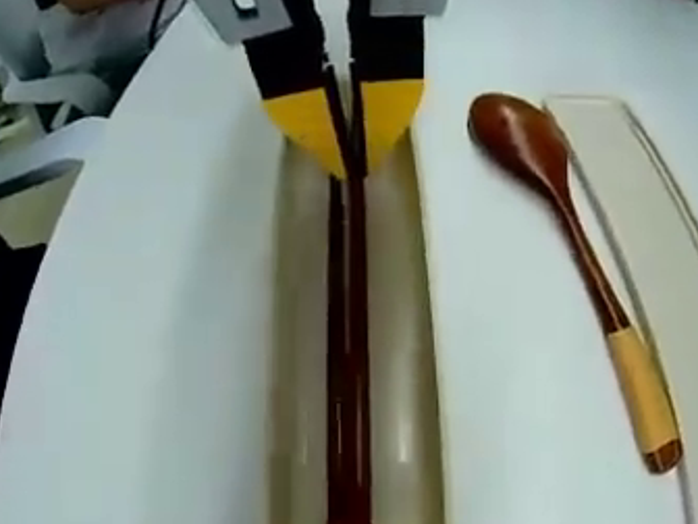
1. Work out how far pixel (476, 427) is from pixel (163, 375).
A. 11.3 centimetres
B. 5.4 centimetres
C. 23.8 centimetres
A.
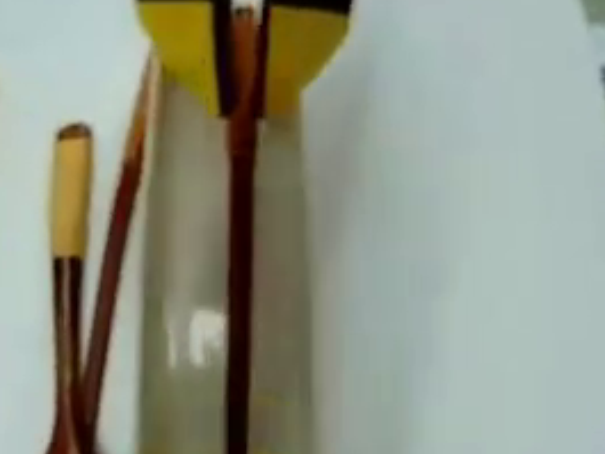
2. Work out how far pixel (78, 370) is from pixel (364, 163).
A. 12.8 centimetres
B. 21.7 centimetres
A.
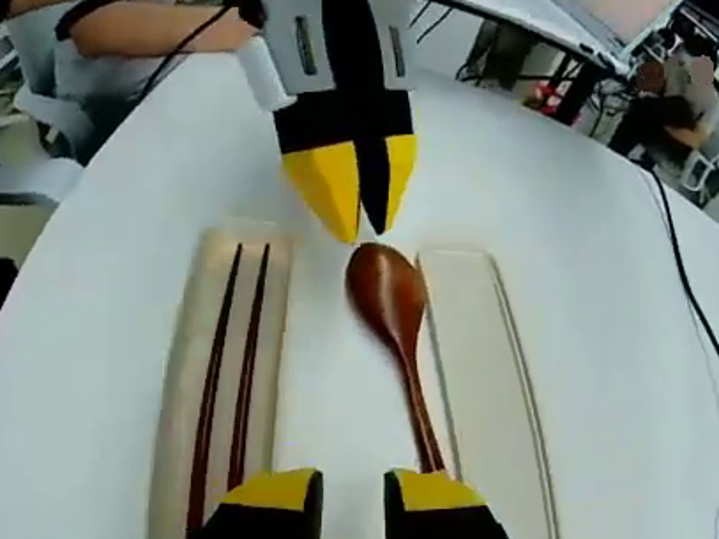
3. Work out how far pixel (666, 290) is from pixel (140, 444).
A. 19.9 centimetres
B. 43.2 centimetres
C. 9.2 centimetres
B.
